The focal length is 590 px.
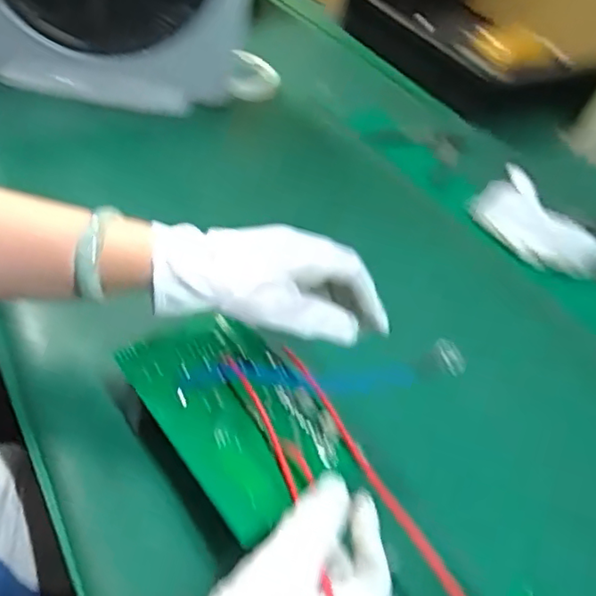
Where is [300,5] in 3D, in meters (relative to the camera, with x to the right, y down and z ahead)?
(-0.004, -0.523, 1.068)

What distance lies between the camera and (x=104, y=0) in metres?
0.686

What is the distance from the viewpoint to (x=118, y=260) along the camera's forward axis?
38.3cm

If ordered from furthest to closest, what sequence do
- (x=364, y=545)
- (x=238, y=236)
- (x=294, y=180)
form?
(x=294, y=180) > (x=238, y=236) > (x=364, y=545)

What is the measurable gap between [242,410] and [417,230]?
15.62 inches

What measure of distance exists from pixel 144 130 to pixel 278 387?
17.57 inches

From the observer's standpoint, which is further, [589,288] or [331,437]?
[589,288]

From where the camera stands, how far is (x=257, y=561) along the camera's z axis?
332 millimetres

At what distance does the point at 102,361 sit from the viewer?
46.1 centimetres

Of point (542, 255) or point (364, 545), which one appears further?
point (542, 255)

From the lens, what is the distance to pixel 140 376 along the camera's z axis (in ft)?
1.339

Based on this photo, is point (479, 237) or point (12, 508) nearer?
point (12, 508)

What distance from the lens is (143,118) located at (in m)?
0.732

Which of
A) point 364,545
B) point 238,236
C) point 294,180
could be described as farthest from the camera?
point 294,180

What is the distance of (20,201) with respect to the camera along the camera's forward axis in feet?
1.252

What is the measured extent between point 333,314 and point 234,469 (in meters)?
0.119

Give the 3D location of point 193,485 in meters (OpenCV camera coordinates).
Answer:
(-0.078, 0.136, 0.421)

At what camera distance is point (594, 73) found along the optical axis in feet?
2.960

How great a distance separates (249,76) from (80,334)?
525 mm

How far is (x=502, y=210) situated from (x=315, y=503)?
1.589ft

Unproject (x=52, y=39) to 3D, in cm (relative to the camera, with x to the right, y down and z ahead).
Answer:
(-31.6, -33.0, 70.3)

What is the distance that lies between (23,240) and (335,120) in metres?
0.534

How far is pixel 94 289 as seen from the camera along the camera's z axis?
38.5cm
